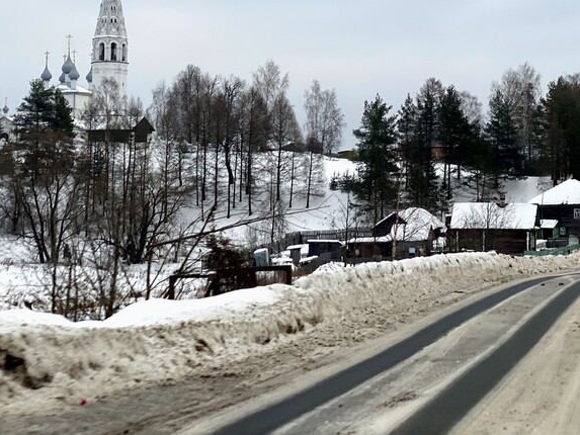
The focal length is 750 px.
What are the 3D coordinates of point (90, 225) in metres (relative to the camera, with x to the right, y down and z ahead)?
(-6.83, 0.27, 25.85)

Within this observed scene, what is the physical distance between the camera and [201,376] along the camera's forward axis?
9.81 meters

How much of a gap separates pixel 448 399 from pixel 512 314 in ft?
25.9

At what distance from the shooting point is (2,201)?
58.9 meters

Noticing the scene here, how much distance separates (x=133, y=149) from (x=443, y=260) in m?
39.1

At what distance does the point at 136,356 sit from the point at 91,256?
1217 cm

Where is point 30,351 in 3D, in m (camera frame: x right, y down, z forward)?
(-3.03, 1.57, 8.81)

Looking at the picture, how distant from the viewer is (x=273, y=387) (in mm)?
9247

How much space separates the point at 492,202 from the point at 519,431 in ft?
235

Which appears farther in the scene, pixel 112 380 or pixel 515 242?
pixel 515 242

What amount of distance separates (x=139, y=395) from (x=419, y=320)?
7.78 meters

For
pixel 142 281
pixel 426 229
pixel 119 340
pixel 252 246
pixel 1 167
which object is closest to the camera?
pixel 119 340

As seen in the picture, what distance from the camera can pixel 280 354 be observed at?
11.4 metres

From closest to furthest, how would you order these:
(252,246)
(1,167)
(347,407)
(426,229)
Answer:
(347,407) → (252,246) → (1,167) → (426,229)

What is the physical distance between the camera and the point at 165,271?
34672 mm

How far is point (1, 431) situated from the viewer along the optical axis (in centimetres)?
723

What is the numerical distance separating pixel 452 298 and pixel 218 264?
19.9ft

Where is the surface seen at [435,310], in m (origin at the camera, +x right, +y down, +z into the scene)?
(3.29, 2.09, 16.80)

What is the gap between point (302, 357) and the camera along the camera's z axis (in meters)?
11.2

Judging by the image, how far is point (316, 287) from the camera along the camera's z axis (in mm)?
15144

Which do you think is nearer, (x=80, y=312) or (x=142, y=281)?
(x=80, y=312)

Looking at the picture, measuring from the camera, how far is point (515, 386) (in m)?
9.05

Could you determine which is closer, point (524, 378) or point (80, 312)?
point (524, 378)
